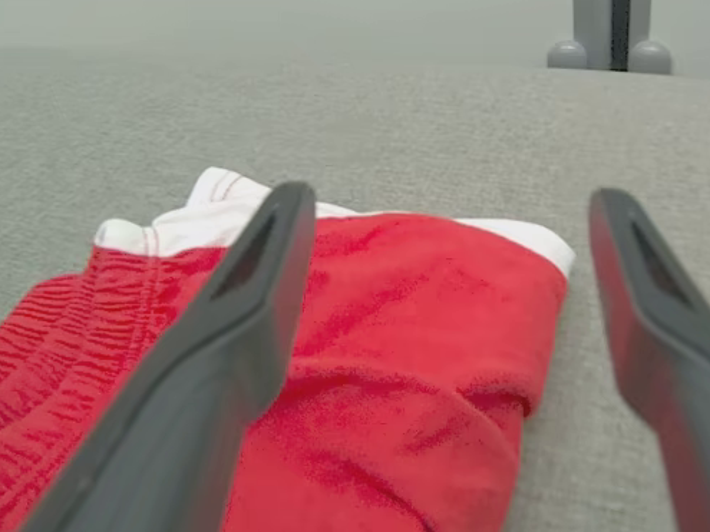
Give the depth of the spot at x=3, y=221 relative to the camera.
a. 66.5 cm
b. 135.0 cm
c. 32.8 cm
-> c
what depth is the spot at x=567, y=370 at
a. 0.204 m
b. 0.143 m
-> a
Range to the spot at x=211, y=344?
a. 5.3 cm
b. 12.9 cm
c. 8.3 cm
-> c
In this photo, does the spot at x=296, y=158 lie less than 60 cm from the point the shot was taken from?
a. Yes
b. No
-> a
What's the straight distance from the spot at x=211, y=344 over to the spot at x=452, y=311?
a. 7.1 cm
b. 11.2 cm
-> b
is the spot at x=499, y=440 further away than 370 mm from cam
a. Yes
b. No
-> b
